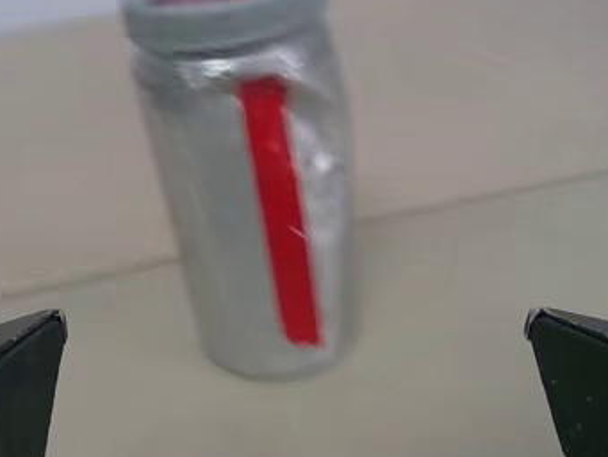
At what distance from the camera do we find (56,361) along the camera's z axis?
0.306 feet

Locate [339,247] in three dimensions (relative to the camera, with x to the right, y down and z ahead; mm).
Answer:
(9, 5, 196)

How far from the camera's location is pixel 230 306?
19.5cm

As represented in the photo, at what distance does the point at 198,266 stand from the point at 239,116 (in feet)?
0.152

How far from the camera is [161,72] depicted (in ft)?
0.550

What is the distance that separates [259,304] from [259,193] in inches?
1.31

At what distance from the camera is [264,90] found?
167mm

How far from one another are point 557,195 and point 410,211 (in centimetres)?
5.2

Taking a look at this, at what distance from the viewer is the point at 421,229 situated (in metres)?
0.251

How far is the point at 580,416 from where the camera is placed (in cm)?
9.2

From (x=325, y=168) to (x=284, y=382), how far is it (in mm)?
59

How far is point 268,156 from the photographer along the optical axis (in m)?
0.173

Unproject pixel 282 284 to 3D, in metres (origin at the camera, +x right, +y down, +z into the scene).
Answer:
(-0.006, 0.015, 0.190)

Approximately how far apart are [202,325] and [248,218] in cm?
4.1

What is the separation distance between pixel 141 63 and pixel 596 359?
4.91 inches

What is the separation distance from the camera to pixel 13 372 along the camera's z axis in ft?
0.246

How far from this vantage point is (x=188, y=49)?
0.163 m

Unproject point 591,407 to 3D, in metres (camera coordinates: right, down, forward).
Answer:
(0.036, 0.022, 0.089)
